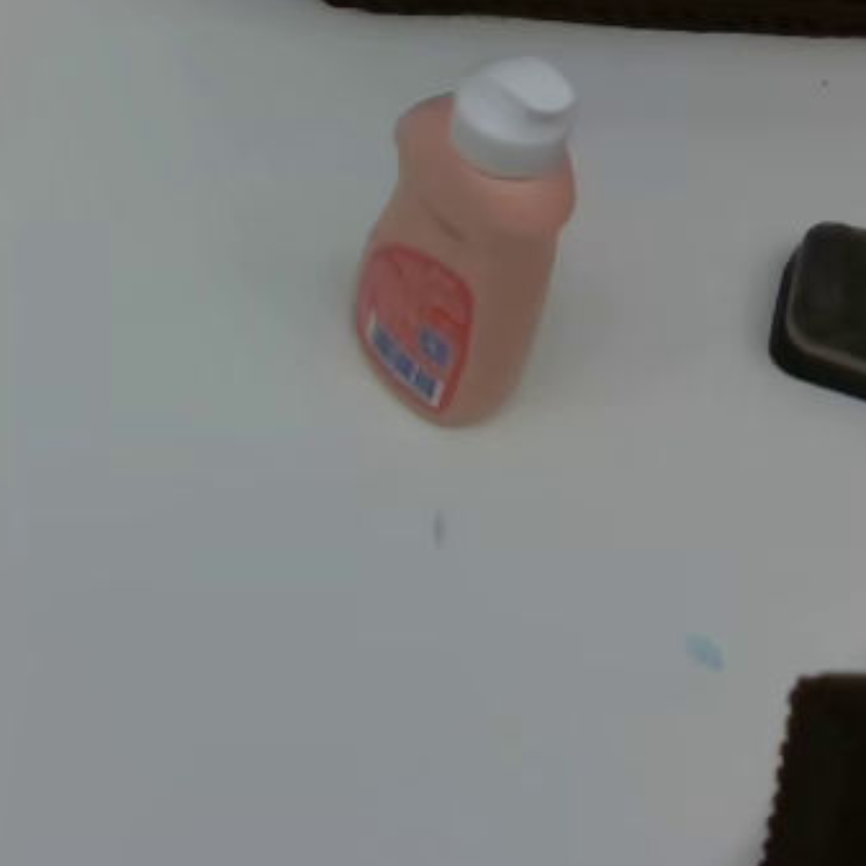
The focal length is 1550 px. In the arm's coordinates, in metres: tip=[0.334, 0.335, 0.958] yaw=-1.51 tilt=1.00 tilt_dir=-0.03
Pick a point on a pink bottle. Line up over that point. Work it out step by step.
Pink bottle: pixel (468, 253)
Going straight down, the gripper lands: below the image
Offset right in the image: about 0.081 m
Offset up in the image: about 0.178 m
Image right, in the arm's axes = (cos(yaw), sin(yaw)) = (cos(-1.51), sin(-1.51)) = (0.061, -0.998)
Image up, in the arm's axes = (-sin(yaw), cos(yaw)) = (0.998, 0.061)
Move = offset right * image right + offset up * image up = 0.081 * (0.061, -0.998) + 0.178 * (0.998, 0.061) = (0.183, -0.070) m
Target = tip + move = (0.334, 0.335) + (0.183, -0.070) = (0.517, 0.265) m
Length of the move = sqrt(0.183^2 + (-0.070)^2) = 0.196 m
Lined up before moving (within 0.02 m)? 0.196 >= 0.02, so no
